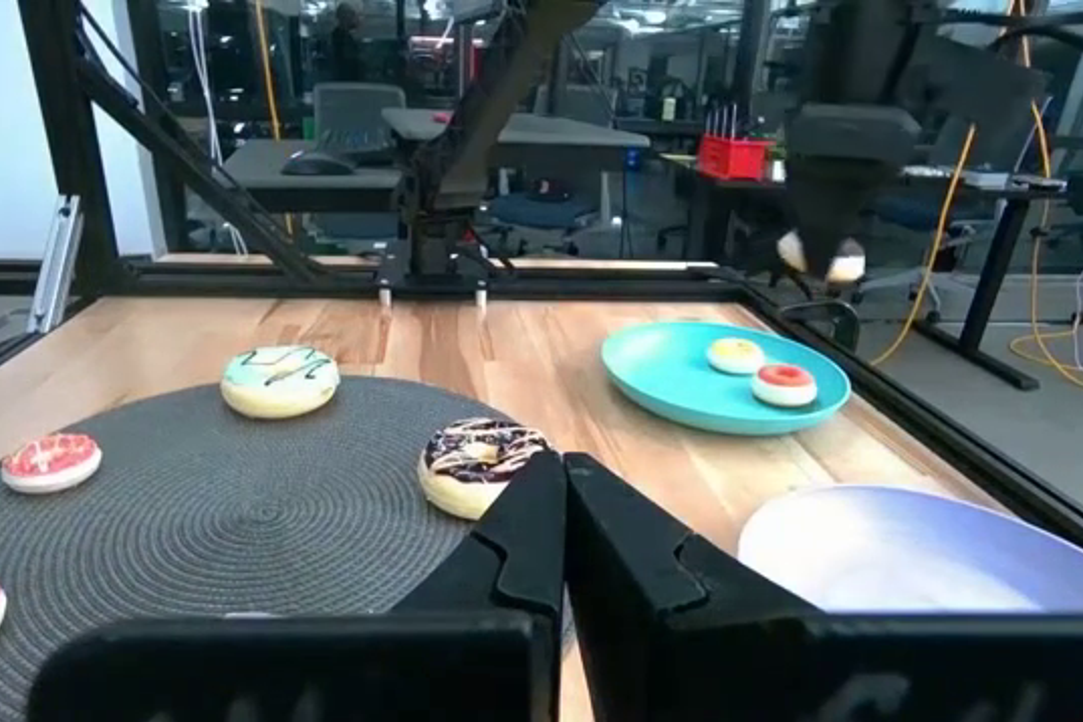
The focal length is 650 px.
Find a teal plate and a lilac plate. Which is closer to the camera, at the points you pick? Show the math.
Teal plate: at (652, 353), depth ≈ 60.7 cm
Lilac plate: at (868, 547), depth ≈ 36.8 cm
Comparison: 36.8 < 60.7
Answer: lilac plate
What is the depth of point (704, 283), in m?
0.825
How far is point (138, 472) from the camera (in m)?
0.416
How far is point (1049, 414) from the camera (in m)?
2.293
